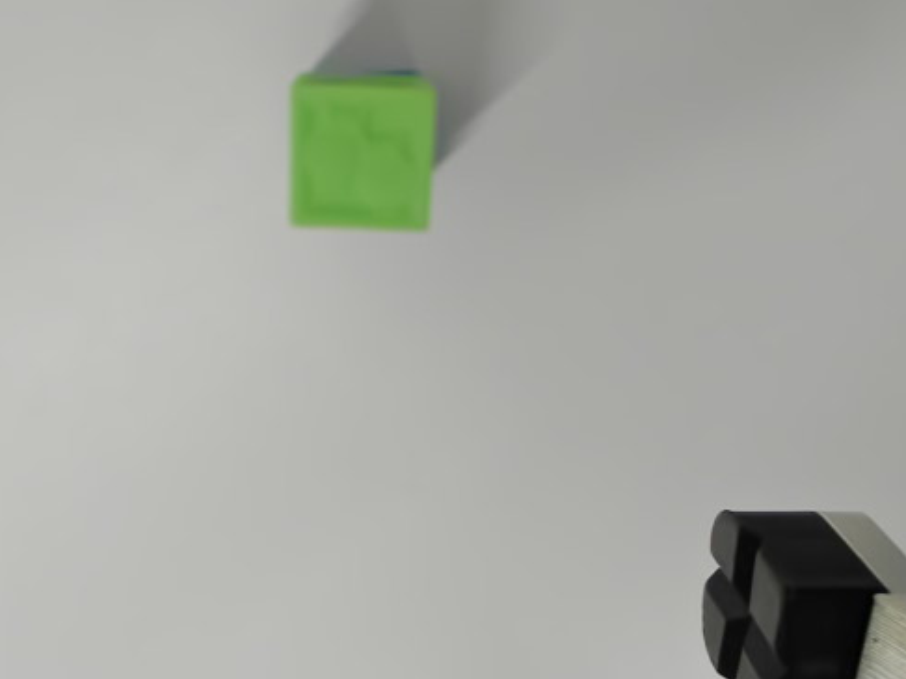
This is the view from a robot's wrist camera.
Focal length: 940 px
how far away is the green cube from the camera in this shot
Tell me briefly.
35.5 cm.
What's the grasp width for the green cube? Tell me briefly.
roughly 5.3 cm
